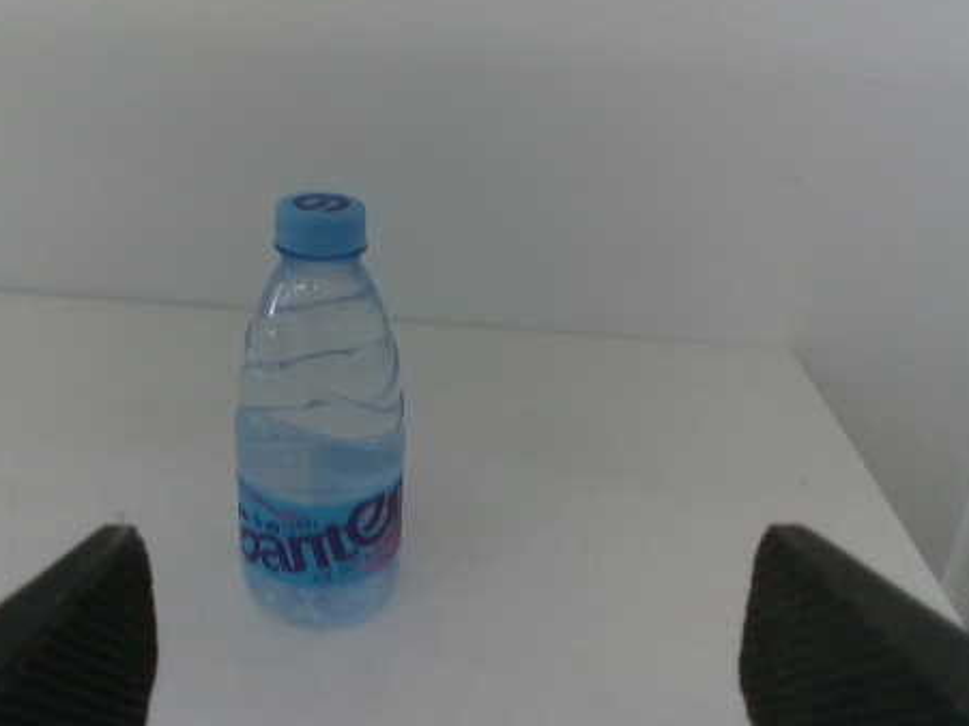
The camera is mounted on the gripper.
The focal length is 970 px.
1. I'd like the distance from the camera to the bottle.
Maybe 33.6 centimeters.
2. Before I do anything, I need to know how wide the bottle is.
I'd put it at 5.9 centimeters.
